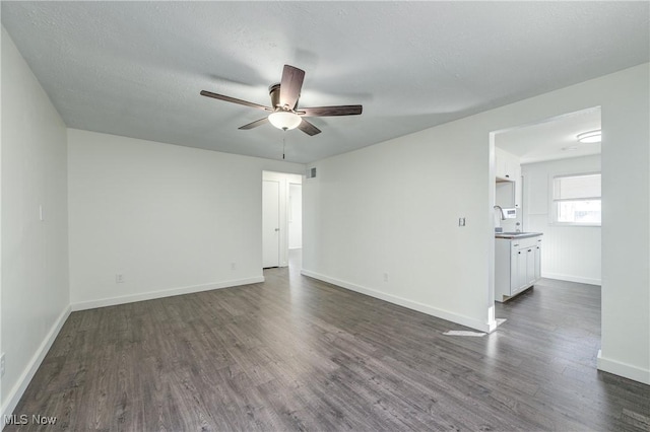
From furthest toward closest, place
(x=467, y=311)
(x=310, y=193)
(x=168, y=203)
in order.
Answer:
(x=310, y=193)
(x=168, y=203)
(x=467, y=311)

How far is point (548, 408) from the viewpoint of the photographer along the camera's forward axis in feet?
5.80

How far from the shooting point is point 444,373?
215 cm

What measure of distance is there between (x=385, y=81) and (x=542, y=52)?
109cm

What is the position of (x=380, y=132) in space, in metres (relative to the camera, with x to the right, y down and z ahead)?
(0.76, -1.15, 3.64)

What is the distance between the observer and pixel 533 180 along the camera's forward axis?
5.56m

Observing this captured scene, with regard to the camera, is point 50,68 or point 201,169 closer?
point 50,68

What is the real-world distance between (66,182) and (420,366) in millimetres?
4655

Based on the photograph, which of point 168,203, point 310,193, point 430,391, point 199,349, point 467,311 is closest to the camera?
point 430,391

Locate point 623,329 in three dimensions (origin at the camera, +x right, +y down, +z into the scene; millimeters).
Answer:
(2375, 902, 2115)

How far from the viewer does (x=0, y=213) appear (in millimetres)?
1611

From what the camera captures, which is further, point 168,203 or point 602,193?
point 168,203

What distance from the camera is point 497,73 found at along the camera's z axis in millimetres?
2150

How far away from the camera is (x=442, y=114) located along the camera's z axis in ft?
9.82

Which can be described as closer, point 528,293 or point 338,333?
point 338,333

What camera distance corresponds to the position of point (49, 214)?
268 centimetres

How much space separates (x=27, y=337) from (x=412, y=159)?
4.24 meters

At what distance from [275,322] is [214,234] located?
223 centimetres

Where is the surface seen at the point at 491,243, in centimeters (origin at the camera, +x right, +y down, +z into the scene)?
(185, 31, 295)

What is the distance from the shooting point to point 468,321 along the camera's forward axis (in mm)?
3074

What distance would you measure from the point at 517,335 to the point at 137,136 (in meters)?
5.49

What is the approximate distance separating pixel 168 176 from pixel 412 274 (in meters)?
4.05

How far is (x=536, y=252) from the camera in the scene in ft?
15.7
